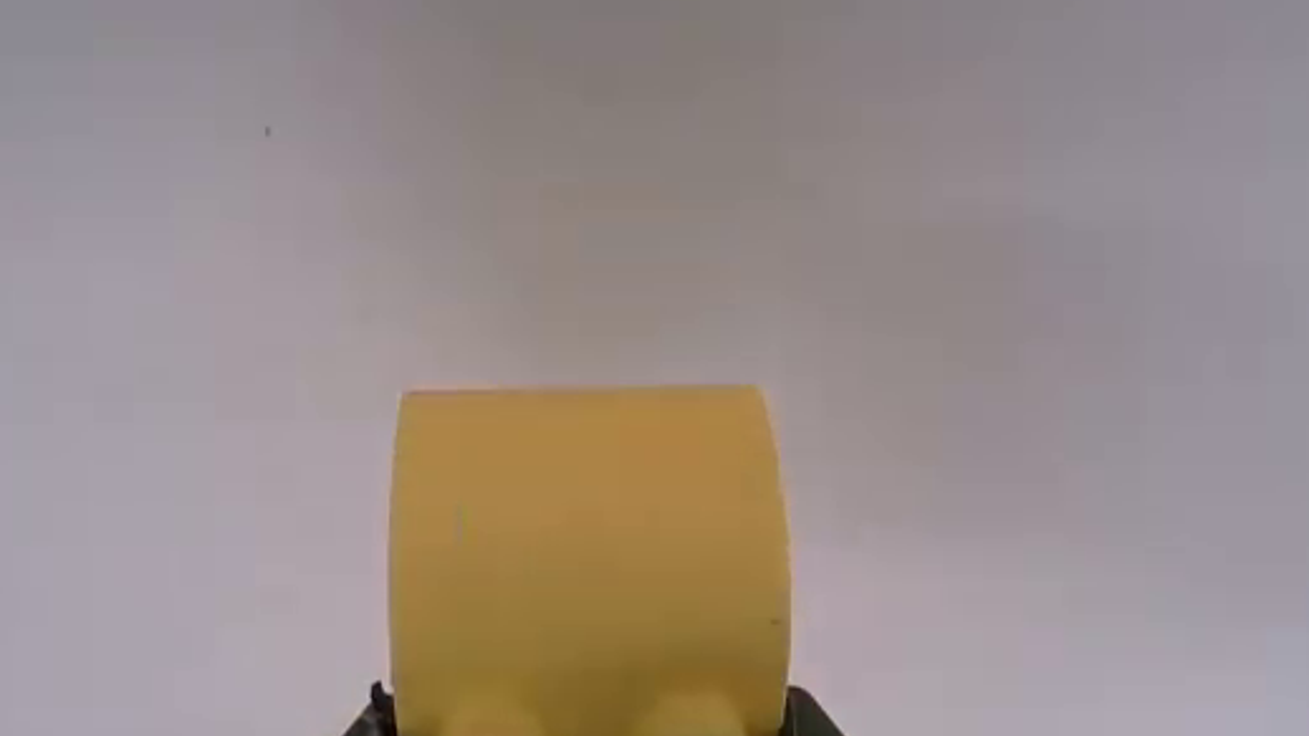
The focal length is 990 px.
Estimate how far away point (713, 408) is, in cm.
9.1
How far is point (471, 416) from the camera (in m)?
0.09
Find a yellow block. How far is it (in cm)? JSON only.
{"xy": [592, 567], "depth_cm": 8.1}
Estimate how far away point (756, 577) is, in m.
0.08
